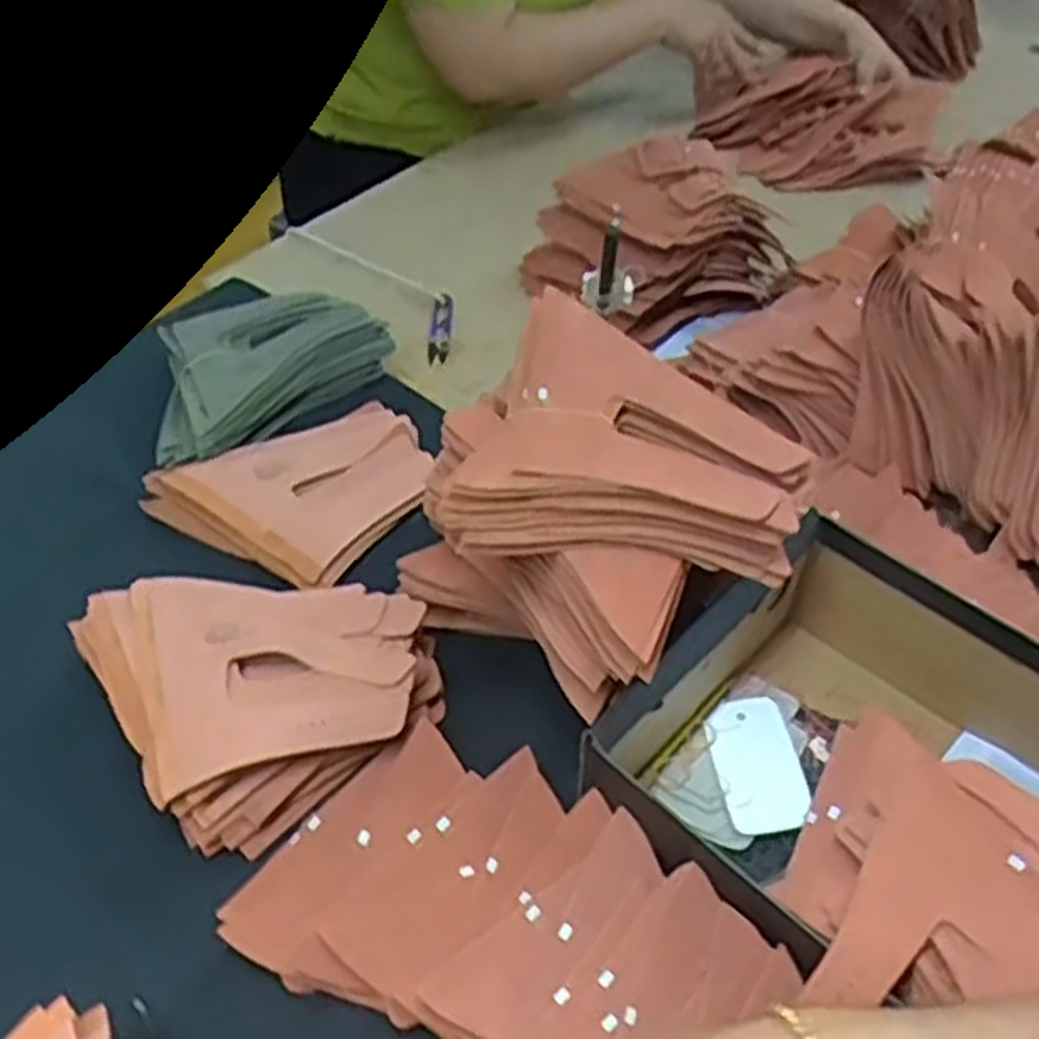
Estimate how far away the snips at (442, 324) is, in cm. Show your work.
Opposite edges: (445, 293), (437, 362)
Physical size ≈ 6.9 cm
Size in the image = √((445 - 437)² + (362 - 293)²) = 69 px
Focal length ≈ 1050 px
Distance = focal length × physical size / size in the image = 1050 × 6.9 / 69 = 105.0 cm
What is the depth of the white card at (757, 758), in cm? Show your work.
Opposite edges: (737, 699), (778, 833)
Physical size ≈ 9.1 cm
Size in the image = √((778 - 737)² + (833 - 699)²) = 140 px
Distance = focal length × physical size / size in the image = 1050 × 9.1 / 140 = 68.2 cm
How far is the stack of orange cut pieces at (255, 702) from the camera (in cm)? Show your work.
Opposite edges: (76, 650), (432, 650)
Physical size ≈ 23.5 cm
Size in the image = 432 - 76 = 356 px
Distance = focal length × physical size / size in the image = 1050 × 23.5 / 356 = 69.3 cm
